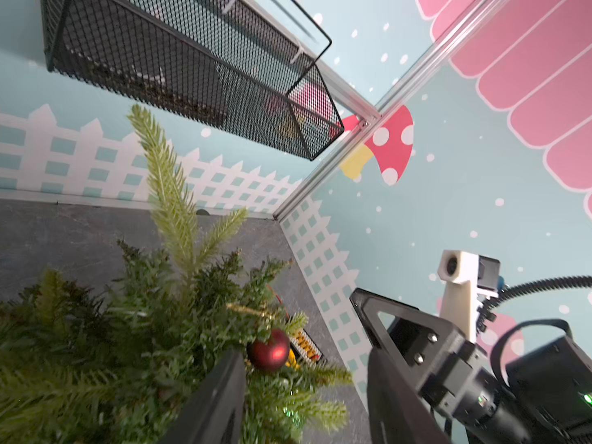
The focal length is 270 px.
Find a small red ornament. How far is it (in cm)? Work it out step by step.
Location: (269, 355)
Endpoints: (252, 364), (288, 340)
Apparent span = √((288 - 252)² + (364 - 340)²) = 43 px
Real span ≈ 2.5 cm
Depth = focal length · real span / apparent span = 270 · 2.5 / 43 = 15.7 cm
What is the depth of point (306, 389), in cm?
17.5
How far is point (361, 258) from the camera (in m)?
0.783
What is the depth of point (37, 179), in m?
0.457
